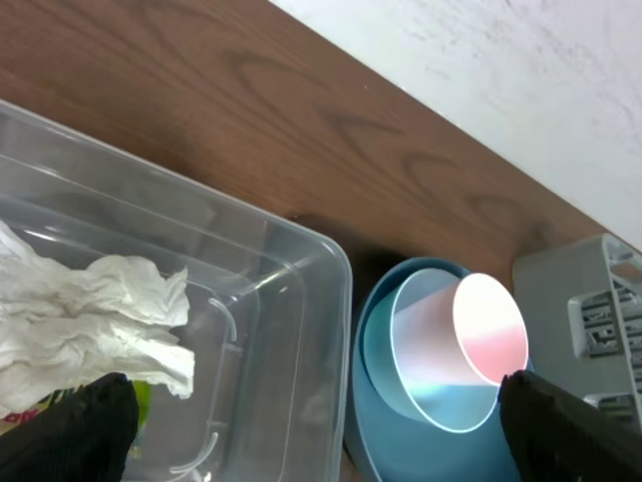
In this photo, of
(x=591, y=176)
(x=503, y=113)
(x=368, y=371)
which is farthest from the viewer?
(x=591, y=176)

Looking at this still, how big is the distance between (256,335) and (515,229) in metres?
0.405

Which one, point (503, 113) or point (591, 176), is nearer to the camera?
point (503, 113)

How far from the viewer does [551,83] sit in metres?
0.495

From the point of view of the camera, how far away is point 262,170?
1.164ft

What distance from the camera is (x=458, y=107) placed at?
21.24 inches

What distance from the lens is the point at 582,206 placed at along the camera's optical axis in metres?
0.685

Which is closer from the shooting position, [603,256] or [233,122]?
[233,122]

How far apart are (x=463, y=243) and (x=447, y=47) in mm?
212

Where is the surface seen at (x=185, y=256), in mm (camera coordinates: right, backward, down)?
(-86, -275, 10)

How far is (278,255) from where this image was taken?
0.251 m

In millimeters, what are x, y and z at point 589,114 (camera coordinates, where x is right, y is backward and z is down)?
(326, -528, -154)

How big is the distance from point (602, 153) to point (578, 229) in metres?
0.134

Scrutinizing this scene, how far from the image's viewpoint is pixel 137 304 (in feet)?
0.759

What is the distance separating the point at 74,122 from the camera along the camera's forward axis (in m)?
0.282

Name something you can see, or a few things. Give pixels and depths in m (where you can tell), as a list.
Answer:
- tissue (44, 322): 0.202 m
- clear tub (285, 268)

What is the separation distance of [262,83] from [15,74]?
0.189 metres

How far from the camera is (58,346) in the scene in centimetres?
20.2
